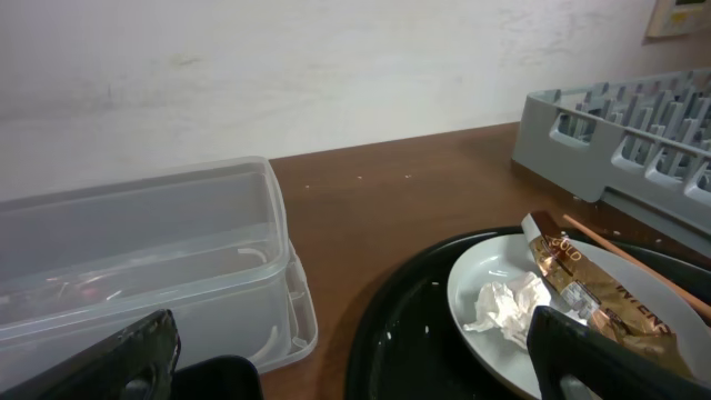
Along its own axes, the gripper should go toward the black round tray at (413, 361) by 4cm right and 16cm down.
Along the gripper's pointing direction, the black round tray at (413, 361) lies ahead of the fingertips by 12cm.
